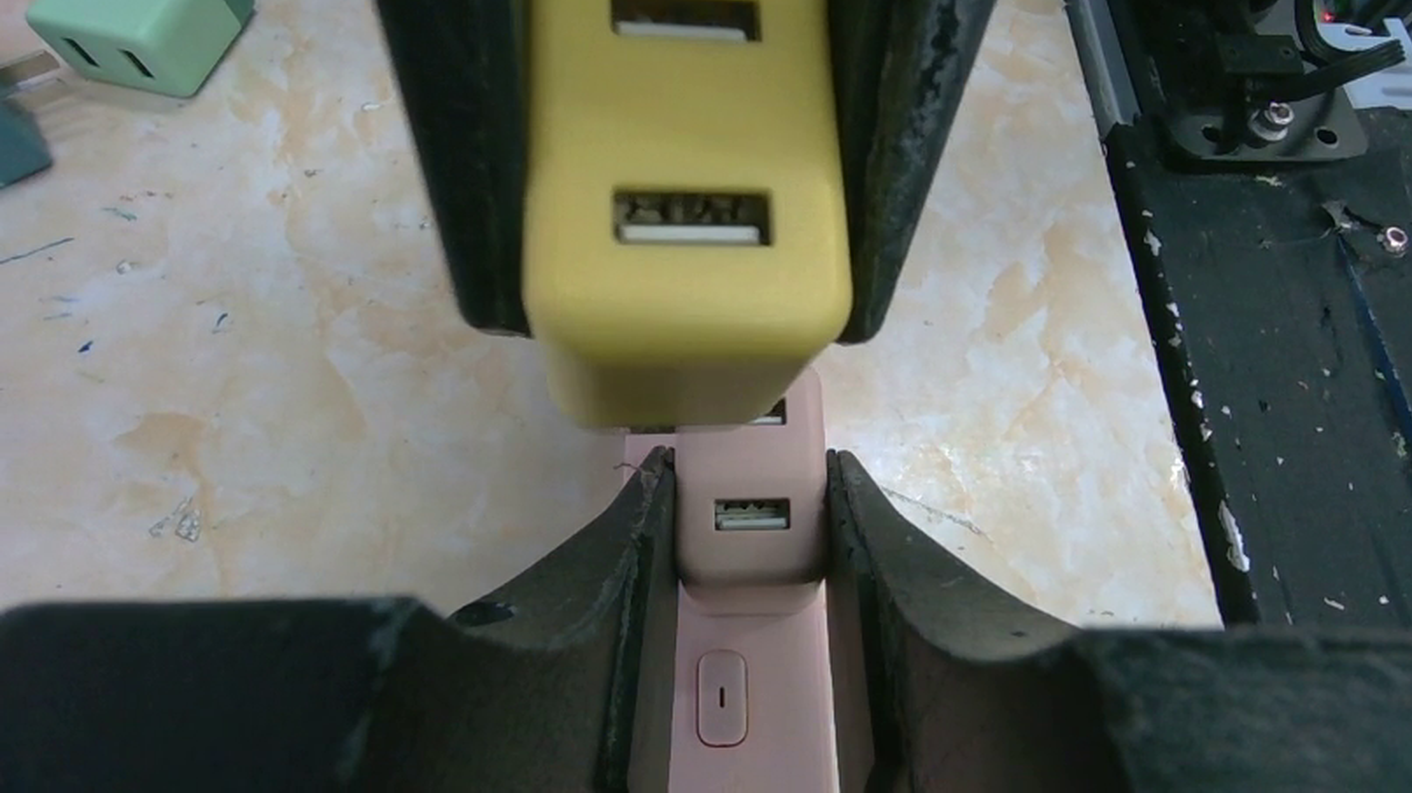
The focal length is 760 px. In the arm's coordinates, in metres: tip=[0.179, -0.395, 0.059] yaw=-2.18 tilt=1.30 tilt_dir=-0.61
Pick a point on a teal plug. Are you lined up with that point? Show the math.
Teal plug: at (141, 14)
Going straight down, the gripper lands at: (755, 471)
Offset right in the picture: about -0.181 m
Offset up in the picture: about 0.143 m
Picture right, in the arm's axes = (cos(yaw), sin(yaw)) = (cos(-2.18), sin(-2.18)) = (-0.572, -0.820)
Picture up, in the arm's axes = (-sin(yaw), cos(yaw)) = (0.820, -0.572)
Move = offset right * picture right + offset up * picture up = -0.181 * (-0.572, -0.820) + 0.143 * (0.820, -0.572) = (0.221, 0.067) m
Target = tip + move = (0.179, -0.395) + (0.221, 0.067) = (0.400, -0.328) m
Distance to move = sqrt(0.221^2 + 0.067^2) = 0.231 m
Lined up (within 0.02 m)? 0.231 >= 0.02, so no
